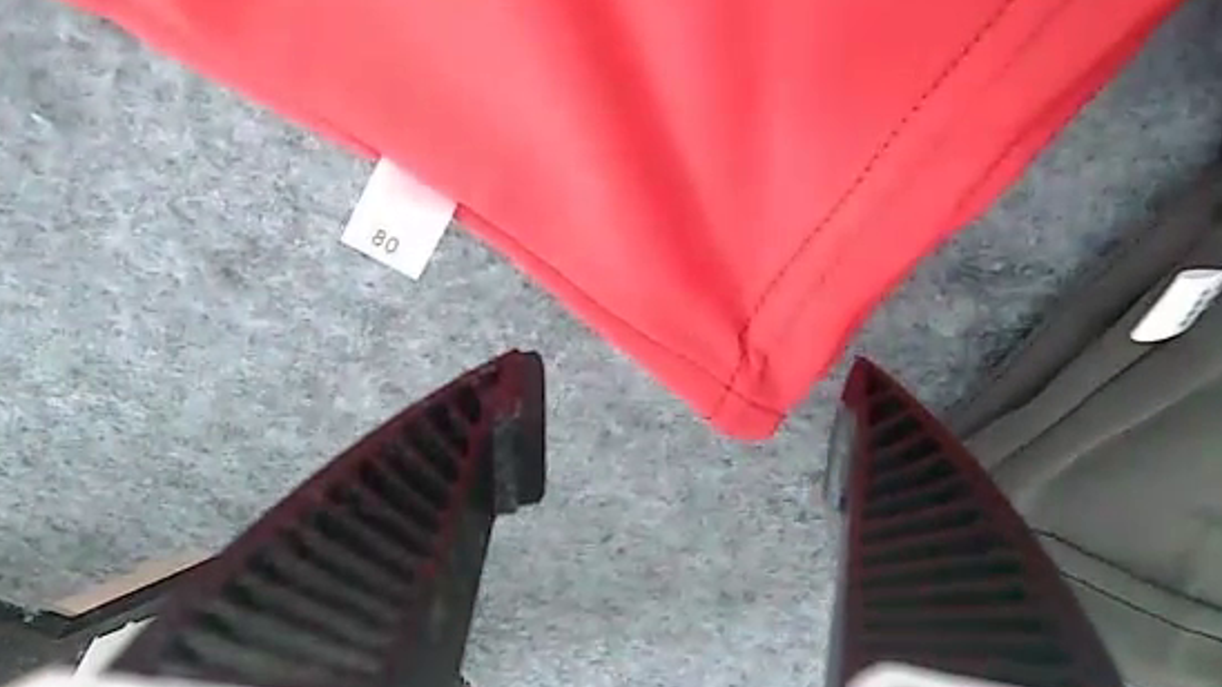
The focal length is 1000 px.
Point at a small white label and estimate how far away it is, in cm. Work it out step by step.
Position in the image: (400, 219)
Edges: (359, 198), (441, 239)
Apparent span = sqrt((441 - 359)^2 + (239 - 198)^2) = 92 px
True span: about 1.7 cm
Distance = focal length * true span / apparent span = 1000 * 1.7 / 92 = 18.5 cm
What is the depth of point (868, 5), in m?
0.158
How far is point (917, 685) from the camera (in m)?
0.076
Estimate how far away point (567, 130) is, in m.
0.176
